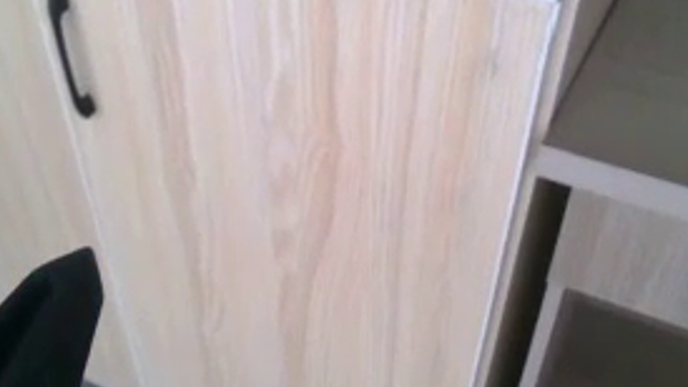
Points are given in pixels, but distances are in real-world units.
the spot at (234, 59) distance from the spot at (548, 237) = 32.0 centimetres
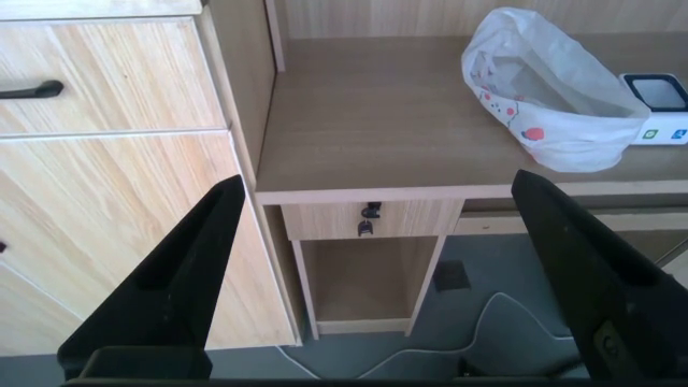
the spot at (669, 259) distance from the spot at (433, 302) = 59.7 centimetres
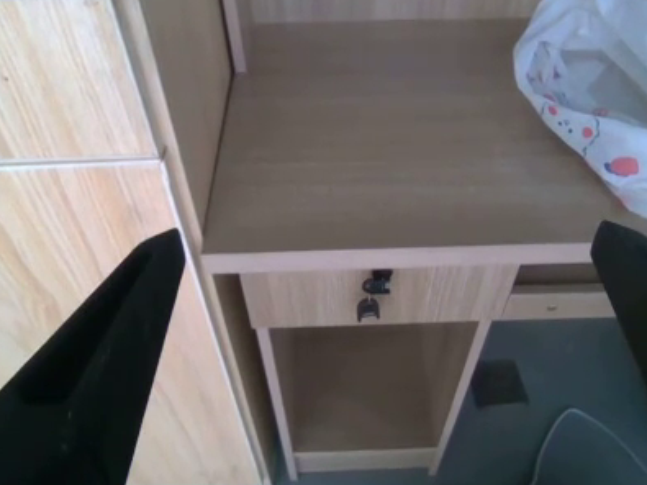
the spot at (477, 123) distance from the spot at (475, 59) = 14.6 centimetres
